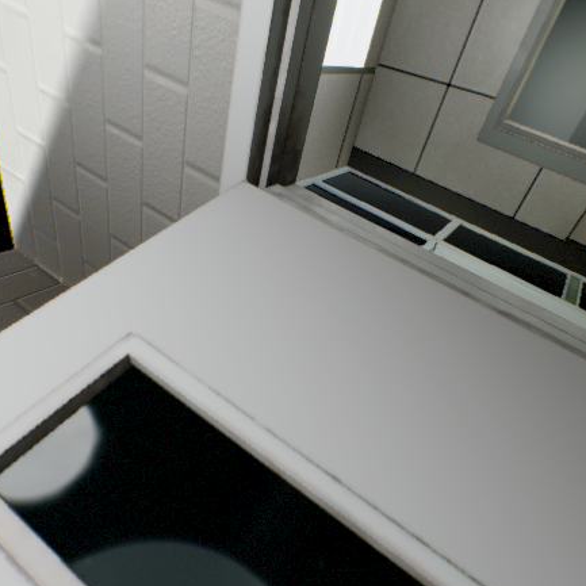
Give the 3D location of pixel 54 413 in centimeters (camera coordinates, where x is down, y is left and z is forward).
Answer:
(18, 35, 65)

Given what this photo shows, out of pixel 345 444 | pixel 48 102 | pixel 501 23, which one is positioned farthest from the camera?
pixel 501 23

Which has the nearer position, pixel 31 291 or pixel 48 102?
pixel 48 102

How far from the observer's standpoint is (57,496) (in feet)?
1.99

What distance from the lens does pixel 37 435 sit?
646mm

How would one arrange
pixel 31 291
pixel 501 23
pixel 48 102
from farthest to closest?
pixel 501 23 > pixel 31 291 > pixel 48 102

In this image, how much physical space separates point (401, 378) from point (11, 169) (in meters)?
1.84

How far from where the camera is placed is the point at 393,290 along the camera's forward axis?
0.88m

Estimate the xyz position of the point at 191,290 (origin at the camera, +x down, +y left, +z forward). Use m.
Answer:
(0.00, 0.19, 0.85)

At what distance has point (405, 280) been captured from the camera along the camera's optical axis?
2.97ft

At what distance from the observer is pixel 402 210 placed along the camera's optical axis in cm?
397

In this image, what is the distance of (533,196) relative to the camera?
3658 millimetres

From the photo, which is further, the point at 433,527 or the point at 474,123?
the point at 474,123

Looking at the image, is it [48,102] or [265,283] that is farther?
[48,102]

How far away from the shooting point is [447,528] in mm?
576

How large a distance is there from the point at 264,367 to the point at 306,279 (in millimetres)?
229

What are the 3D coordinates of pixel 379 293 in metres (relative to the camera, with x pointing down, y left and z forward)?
(0.00, -0.18, 0.88)

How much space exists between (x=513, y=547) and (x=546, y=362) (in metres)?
0.36

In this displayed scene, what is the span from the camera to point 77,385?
2.24 feet

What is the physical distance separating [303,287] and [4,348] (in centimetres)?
53

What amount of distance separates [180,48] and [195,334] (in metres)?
0.78

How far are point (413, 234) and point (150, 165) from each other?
264 centimetres

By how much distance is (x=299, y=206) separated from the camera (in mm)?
1145
